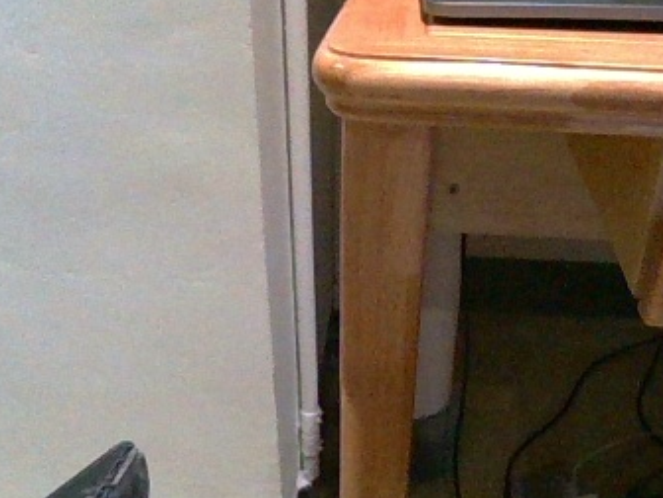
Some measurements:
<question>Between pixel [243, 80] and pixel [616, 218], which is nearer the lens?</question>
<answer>Pixel [616, 218]</answer>
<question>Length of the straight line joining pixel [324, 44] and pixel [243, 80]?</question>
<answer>Approximately 33 centimetres</answer>
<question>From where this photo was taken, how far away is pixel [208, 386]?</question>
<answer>Approximately 79 centimetres</answer>
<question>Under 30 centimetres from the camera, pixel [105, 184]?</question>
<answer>No</answer>
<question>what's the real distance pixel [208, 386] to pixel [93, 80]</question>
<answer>Approximately 31 centimetres</answer>
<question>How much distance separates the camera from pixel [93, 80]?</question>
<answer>Approximately 65 centimetres</answer>
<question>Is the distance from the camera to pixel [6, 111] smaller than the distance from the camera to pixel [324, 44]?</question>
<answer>No</answer>
